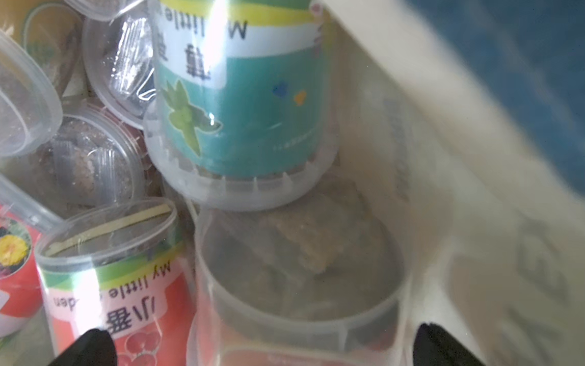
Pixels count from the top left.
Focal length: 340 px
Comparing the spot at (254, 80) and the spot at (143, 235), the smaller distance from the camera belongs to the spot at (254, 80).
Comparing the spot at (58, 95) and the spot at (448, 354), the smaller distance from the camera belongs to the spot at (448, 354).
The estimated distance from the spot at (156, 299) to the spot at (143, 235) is 1.0 inches.
